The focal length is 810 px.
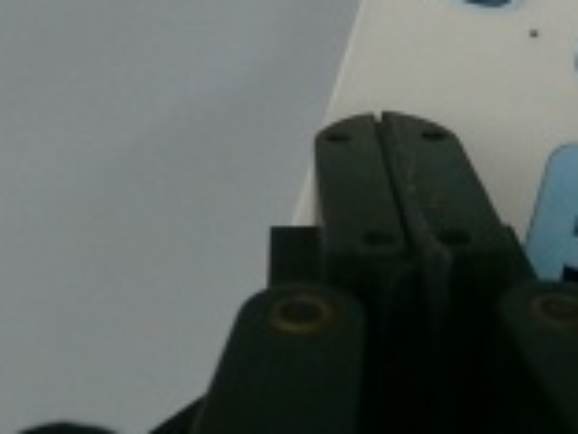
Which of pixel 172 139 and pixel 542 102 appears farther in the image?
pixel 172 139

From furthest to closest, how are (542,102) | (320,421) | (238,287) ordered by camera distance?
(238,287) → (542,102) → (320,421)

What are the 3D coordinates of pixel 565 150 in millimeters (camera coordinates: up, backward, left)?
(9, -107, -37)

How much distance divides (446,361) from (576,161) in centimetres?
4.3

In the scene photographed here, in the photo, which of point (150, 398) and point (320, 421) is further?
point (150, 398)

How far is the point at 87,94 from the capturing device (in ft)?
0.514

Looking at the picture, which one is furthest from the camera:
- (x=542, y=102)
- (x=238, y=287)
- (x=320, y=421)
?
(x=238, y=287)

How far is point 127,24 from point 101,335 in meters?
0.060

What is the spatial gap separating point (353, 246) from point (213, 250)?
0.245 ft

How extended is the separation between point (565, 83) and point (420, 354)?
49mm

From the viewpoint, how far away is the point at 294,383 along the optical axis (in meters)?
0.063

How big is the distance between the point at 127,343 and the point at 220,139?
0.133 ft

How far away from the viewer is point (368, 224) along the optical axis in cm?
7.9

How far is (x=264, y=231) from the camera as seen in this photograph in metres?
0.147

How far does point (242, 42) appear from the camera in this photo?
0.151 metres

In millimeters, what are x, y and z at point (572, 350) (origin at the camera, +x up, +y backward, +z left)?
(-11, -66, -23)

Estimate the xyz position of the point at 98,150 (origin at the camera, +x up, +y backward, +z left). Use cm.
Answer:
(1.3, -15.5, 3.6)

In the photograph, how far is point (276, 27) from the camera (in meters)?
0.150

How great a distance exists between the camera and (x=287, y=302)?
0.073 metres

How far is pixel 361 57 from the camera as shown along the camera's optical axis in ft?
0.377

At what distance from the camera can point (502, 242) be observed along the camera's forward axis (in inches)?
3.00

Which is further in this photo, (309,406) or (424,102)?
(424,102)
